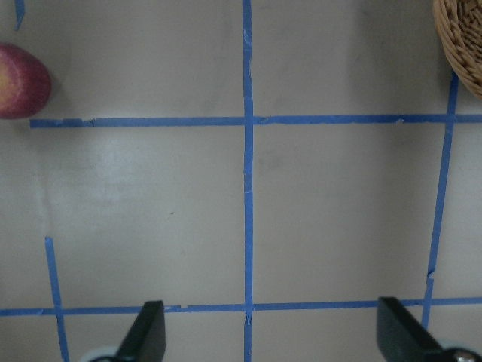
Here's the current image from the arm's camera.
<question>how far till the fingertips are even with the red apple
Tell me briefly.</question>
<answer>19.2 centimeters from the fingertips.</answer>
<question>What left-right and up-down translation of the end effector aligns it with the red apple, leaving depth alone? Tell me briefly.</question>
<answer>22.2 centimeters to the left and 13.2 centimeters up.</answer>
